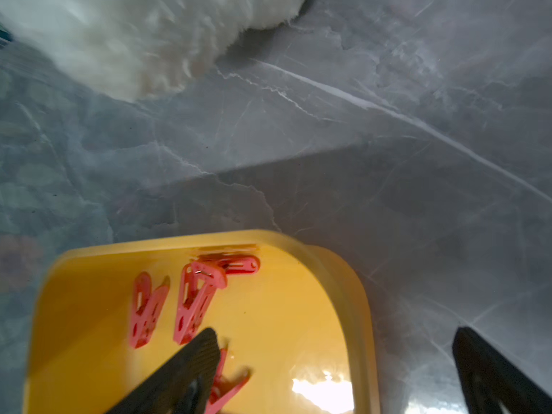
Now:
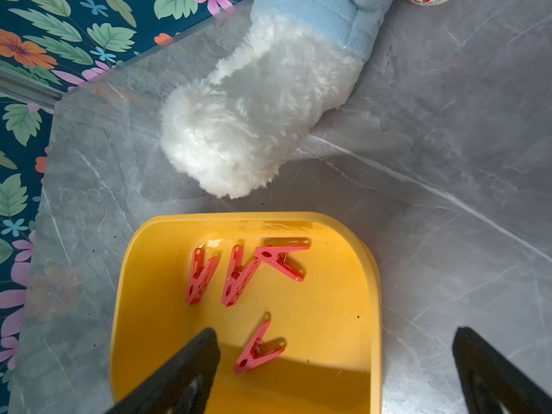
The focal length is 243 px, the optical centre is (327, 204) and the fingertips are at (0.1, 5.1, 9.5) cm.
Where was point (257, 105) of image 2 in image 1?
out of view
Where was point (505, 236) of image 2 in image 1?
[484, 166]
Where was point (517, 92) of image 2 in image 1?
out of view
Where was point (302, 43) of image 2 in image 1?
out of view
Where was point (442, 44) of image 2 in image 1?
out of view
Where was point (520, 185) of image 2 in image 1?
[506, 102]
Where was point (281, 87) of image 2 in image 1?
out of view
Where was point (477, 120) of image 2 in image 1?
[456, 26]
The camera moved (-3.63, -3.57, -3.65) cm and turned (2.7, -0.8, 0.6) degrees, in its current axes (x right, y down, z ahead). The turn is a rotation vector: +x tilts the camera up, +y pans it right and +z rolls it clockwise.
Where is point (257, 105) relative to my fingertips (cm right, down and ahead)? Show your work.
In image 1: out of view, so can't triangulate
Depth ~ 13.9 cm
Right of the camera ~ -4.0 cm
Down from the camera ~ -5.3 cm
Offset = (right, down, depth) - fingertips = (-4.0, -5.3, 13.9) - (0.1, 5.1, 9.5) = (-4.1, -10.4, 4.4) cm
Between the fingers? no
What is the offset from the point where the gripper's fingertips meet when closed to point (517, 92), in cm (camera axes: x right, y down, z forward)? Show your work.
In image 1: out of view, so can't triangulate
Depth ~ 18.3 cm
Right of the camera ~ 14.4 cm
Down from the camera ~ -7.9 cm
Offset = (right, down, depth) - fingertips = (14.4, -7.9, 18.3) - (0.1, 5.1, 9.5) = (14.3, -13.0, 8.8) cm
Between the fingers? no
